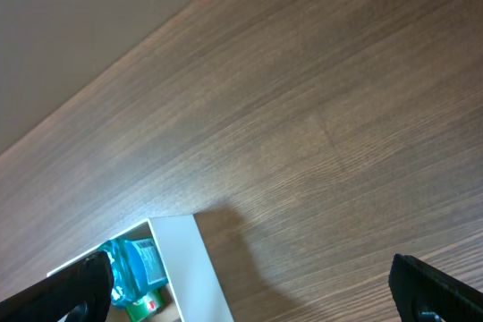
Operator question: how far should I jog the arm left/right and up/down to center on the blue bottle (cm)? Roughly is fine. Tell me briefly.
Jog 14 cm to the left and 19 cm down.
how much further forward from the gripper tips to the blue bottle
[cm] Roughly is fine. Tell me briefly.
The blue bottle is 18 cm ahead.
